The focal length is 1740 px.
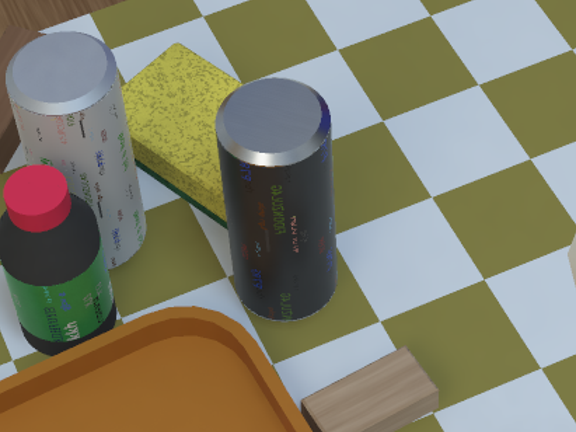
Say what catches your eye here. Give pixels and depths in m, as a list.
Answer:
- bottle (53, 261): 0.818 m
- can (80, 131): 0.816 m

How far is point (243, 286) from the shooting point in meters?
0.873

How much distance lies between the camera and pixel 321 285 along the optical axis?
34.20 inches

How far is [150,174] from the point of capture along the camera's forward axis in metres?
0.944

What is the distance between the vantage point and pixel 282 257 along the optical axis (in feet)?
2.744

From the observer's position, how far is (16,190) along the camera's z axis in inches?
31.85

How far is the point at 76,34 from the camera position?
829 mm

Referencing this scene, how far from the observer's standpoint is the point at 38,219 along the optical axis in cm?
80.2

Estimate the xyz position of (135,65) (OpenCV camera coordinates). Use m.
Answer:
(-0.088, -0.086, 0.996)

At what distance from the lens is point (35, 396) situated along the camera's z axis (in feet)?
2.825
